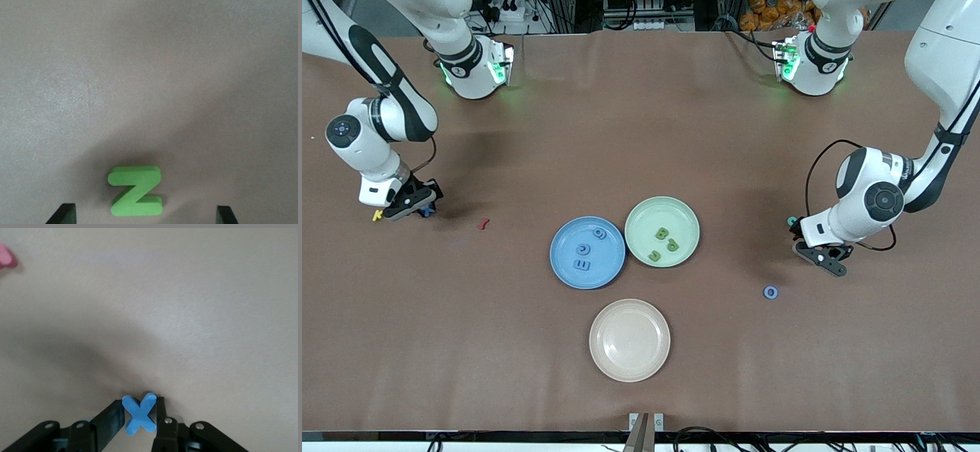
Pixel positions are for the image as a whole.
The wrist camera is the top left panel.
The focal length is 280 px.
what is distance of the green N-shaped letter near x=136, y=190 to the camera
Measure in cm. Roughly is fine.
approx. 17 centimeters
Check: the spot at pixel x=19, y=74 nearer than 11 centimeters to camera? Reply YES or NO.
NO
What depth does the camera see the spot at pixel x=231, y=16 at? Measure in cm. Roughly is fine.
approx. 16 centimeters
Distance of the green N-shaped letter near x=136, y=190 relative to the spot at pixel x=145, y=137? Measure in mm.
approx. 32 millimeters
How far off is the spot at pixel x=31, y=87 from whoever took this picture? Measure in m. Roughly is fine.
approx. 0.17 meters
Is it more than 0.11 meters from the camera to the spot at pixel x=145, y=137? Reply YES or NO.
YES
